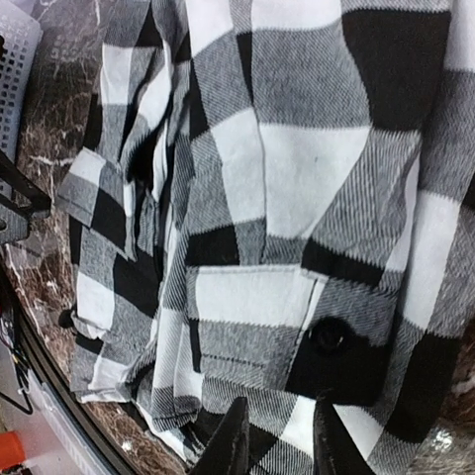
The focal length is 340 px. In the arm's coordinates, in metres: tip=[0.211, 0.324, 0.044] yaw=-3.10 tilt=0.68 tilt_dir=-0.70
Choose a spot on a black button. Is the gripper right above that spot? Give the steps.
Black button: pixel (330, 333)
Where the gripper would land: (298, 396)
Error right in the picture ≈ 0.010 m
Error up in the picture ≈ 0.024 m
Picture right, in the arm's axes = (cos(yaw), sin(yaw)) = (cos(-3.10), sin(-3.10)) = (-0.999, -0.042)
Picture up, in the arm's axes = (-sin(yaw), cos(yaw)) = (0.042, -0.999)
Move = error right × picture right + error up × picture up = 0.010 × (-0.999, -0.042) + 0.024 × (0.042, -0.999) = (-0.009, -0.024) m
Goal = tip + move = (0.211, 0.324) + (-0.009, -0.024) = (0.202, 0.300) m
Distance to move = √((-0.009)² + (-0.024)²) = 0.026 m
Lined up (within 0.02 m)? 0.026 ≥ 0.02, so no
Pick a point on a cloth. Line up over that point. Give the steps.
Cloth: pixel (279, 193)
Where the gripper would land: (298, 396)
Error right in the picture ≈ -0.007 m
Error up in the picture ≈ 0.066 m
Picture right, in the arm's axes = (cos(yaw), sin(yaw)) = (cos(-3.10), sin(-3.10)) = (-0.999, -0.042)
Picture up, in the arm's axes = (-sin(yaw), cos(yaw)) = (0.042, -0.999)
Move = error right × picture right + error up × picture up = -0.007 × (-0.999, -0.042) + 0.066 × (0.042, -0.999) = (0.010, -0.066) m
Goal = tip + move = (0.211, 0.324) + (0.010, -0.066) = (0.221, 0.258) m
Distance to move = √(0.010² + (-0.066)²) = 0.067 m
Lined up before moving (within 0.02 m)? 0.067 ≥ 0.02, so no
